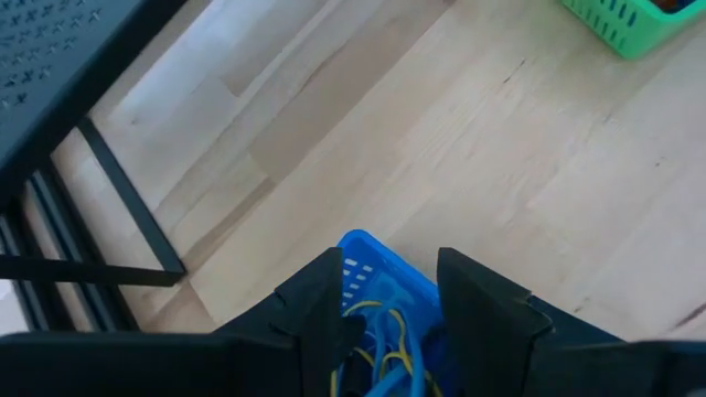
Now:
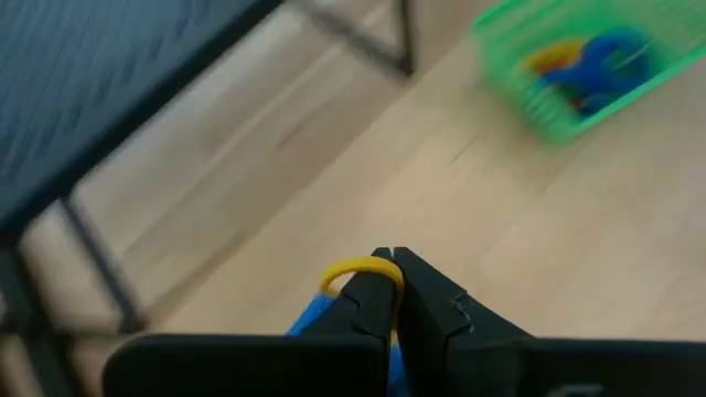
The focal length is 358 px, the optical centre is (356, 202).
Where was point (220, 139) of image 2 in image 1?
[246, 81]
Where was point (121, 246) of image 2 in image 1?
[158, 194]
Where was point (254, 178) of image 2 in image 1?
[282, 119]
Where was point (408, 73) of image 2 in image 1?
out of view
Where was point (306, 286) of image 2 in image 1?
[338, 229]
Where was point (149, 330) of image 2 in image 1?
[188, 274]
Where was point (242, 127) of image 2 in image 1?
[267, 66]
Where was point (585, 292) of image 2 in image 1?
[661, 233]
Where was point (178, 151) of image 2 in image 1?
[205, 97]
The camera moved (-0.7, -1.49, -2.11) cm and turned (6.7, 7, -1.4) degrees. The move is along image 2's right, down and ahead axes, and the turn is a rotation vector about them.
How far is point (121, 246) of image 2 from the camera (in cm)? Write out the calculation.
In image 1: (158, 194)
Lens distortion: small
Corrected for the turn = (158, 194) rotated by (-6.7, -7, 1.4) degrees = (95, 231)
Disparity in x = 95 - 121 = -26 px
Pixels from centre = 95 - 356 = -261 px
Depth = (focal length * move right - pixels from centre * move ahead) / disparity = (358 * (-0.7) - (-261) * (-2.11)) / (-26) = (-250.6 - 550.71) / (-26) = -801.31 / (-26) = 30.8 cm
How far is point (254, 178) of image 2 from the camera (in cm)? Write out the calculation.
In image 1: (282, 119)
Lens distortion: small
Corrected for the turn = (282, 119) rotated by (-6.7, -7, 1.4) degrees = (239, 158)
Disparity in y = 158 - 178 = -20 px
Pixels from centre = 158 - 202 = -44 px
Depth = (focal length * move down - pixels from centre * move ahead) / disparity = (358 * (-1.49) - (-44) * (-2.11)) / (-20) = (-533.42 - 92.84) / (-20) = -626.26 / (-20) = 31.3 cm
